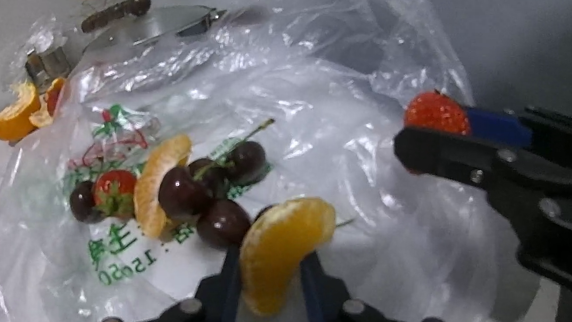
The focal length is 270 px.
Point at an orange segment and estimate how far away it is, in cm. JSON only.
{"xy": [293, 228], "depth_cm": 10.5}
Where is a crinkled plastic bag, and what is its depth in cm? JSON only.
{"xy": [341, 40], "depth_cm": 15.8}
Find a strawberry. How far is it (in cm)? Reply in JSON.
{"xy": [436, 111], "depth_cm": 9.6}
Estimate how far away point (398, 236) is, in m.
0.14
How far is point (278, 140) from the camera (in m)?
0.19
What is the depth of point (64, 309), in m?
0.12
